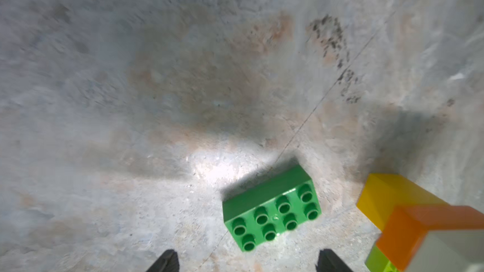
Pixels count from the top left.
(1) If the orange brick at (411,220) and the dark green brick at (270,209) were accidentally swapped, on which side of the dark green brick at (270,209) would the orange brick at (411,220) then be, right or left?
(A) left
(B) right
Solution: A
(2) In a copy of this image mirrored left-to-right, is the dark green brick at (270,209) to the right or left of the orange brick at (411,220)?
(A) right
(B) left
Solution: A
